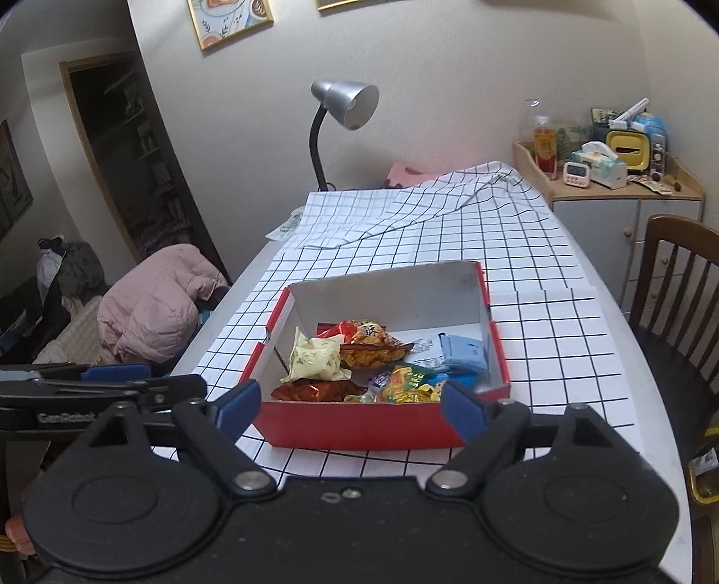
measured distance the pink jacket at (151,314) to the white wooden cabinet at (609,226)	144.3 centimeters
